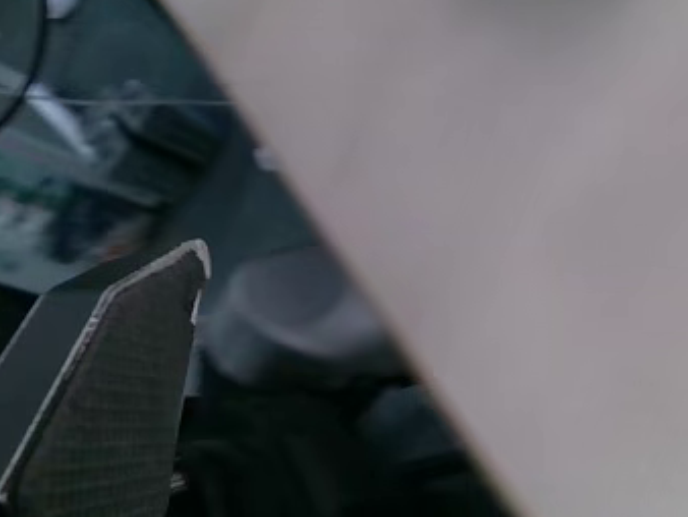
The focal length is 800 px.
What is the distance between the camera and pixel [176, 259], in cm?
It's 9.8 centimeters away.
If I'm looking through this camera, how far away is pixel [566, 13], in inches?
Roughly 10.0 inches from the viewpoint.
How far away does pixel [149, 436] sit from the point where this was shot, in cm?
Depth: 8.4 centimeters.
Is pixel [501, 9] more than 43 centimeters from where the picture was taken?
no
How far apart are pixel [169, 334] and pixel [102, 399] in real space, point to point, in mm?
My estimate is 18 millimeters.
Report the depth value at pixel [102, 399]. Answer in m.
That's 0.075 meters.
